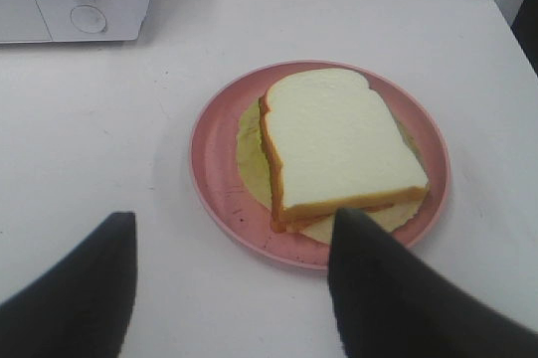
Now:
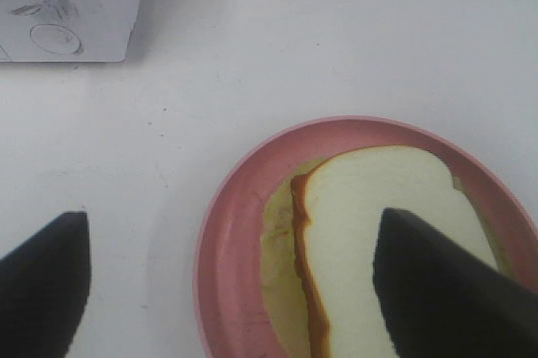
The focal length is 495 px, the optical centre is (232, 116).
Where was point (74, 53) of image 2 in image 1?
[100, 32]
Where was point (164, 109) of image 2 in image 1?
[166, 72]
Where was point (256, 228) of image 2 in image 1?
[234, 134]
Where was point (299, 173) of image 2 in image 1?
[263, 93]
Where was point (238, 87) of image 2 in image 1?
[221, 57]
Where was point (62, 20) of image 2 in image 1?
[94, 1]
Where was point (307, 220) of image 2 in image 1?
[268, 110]
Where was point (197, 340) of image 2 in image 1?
[191, 207]
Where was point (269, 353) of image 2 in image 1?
[244, 210]
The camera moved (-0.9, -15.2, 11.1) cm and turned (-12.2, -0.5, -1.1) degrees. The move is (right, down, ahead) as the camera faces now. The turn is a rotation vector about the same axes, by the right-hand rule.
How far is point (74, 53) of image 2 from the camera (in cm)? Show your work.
Same point in image 1: (100, 32)
Lens distortion: small
With the camera's turn undone = (100, 32) rotated by (12.2, 0.5, 1.1) degrees = (99, -85)
Shift in y = -85 - 53 = -138 px
Pixels from centre = -85 - 116 = -201 px
Depth = (focal length * move down - pixels from centre * move ahead) / shift = (495 * (-15.2) - (-201) * 11.1) / (-138) = (-7524 - (-2231.1)) / (-138) = -5292.9 / (-138) = 38.4 cm
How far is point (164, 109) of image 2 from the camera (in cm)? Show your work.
Same point in image 1: (166, 72)
Lens distortion: small
With the camera's turn undone = (166, 72) rotated by (12.2, 0.5, 1.1) degrees = (170, -39)
Shift in y = -39 - 109 = -148 px
Pixels from centre = -39 - 116 = -155 px
Depth = (focal length * move down - pixels from centre * move ahead) / shift = (495 * (-15.2) - (-155) * 11.1) / (-148) = (-7524 - (-1720.5)) / (-148) = -5803.5 / (-148) = 39.2 cm
